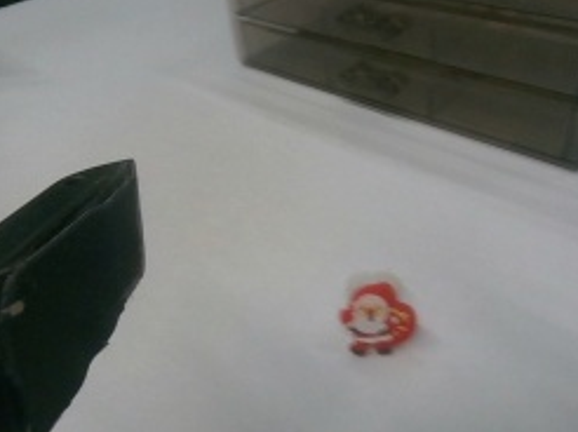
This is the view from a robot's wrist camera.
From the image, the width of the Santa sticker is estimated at 22 millimeters.
